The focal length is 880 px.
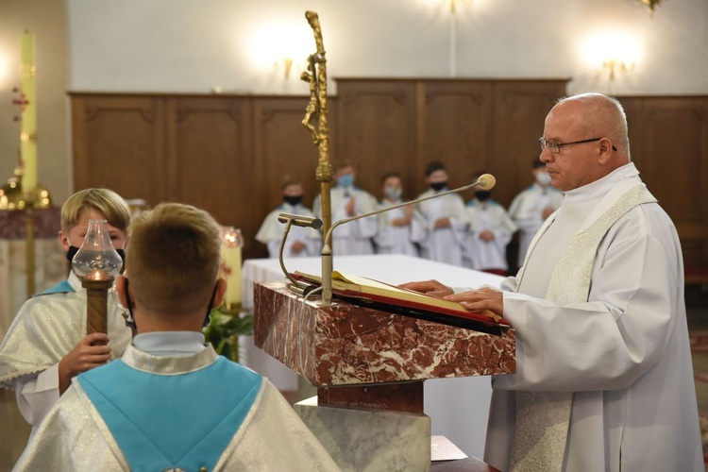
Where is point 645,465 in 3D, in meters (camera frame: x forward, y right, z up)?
(2.62, 0.86, -0.68)

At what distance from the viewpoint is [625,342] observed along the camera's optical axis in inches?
96.7

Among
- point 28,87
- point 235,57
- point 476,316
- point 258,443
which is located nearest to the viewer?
point 258,443

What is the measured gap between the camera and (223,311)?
378cm

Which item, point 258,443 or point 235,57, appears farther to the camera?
point 235,57

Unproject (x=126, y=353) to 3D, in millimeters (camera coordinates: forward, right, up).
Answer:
(1753, -451, -233)

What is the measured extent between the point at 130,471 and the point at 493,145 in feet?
34.9

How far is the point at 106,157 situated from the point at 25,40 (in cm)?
557

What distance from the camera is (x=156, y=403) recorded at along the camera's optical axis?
5.61 feet

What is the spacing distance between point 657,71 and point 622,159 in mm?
10391

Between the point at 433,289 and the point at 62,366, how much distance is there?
1.04 metres

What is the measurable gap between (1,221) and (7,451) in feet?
8.37

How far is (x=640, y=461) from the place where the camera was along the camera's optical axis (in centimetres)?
262

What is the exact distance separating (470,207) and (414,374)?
31.7 feet

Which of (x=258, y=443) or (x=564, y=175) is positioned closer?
(x=258, y=443)

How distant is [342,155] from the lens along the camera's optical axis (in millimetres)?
11508

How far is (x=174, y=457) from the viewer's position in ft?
5.57

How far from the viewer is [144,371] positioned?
5.67ft

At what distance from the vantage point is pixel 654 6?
12.4 meters

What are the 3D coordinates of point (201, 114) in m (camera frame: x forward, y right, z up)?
(11.02, -1.90, 1.51)

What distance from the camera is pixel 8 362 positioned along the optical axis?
2506 millimetres

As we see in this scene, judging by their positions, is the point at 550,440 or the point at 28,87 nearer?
the point at 550,440

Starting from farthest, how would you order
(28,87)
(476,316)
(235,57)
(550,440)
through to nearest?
(235,57) > (28,87) > (550,440) > (476,316)
